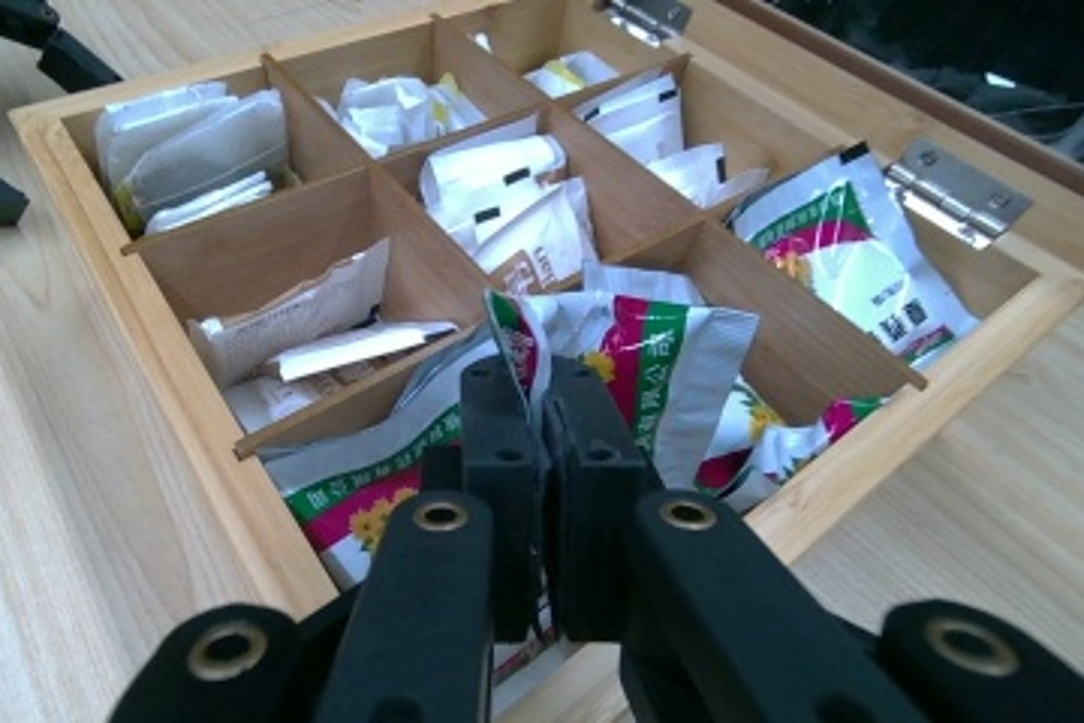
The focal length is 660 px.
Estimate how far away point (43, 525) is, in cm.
19.5
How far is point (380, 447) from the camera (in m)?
0.139
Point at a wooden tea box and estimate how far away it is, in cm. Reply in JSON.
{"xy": [784, 97], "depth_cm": 23.4}
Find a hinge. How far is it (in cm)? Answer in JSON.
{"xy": [943, 188], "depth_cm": 20.4}
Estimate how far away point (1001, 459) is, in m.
0.233
